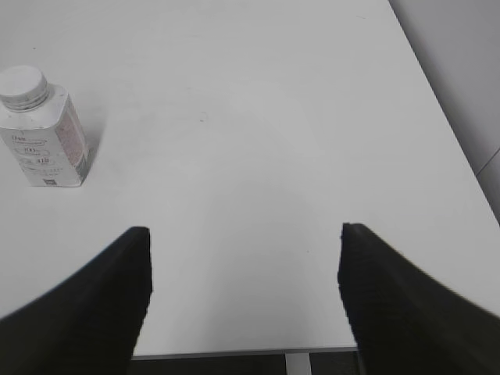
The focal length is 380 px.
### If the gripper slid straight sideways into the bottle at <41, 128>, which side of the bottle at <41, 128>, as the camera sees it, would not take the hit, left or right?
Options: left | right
left

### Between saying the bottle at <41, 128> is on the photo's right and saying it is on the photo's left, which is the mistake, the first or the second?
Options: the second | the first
the first

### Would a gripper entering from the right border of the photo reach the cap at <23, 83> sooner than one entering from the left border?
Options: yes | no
no

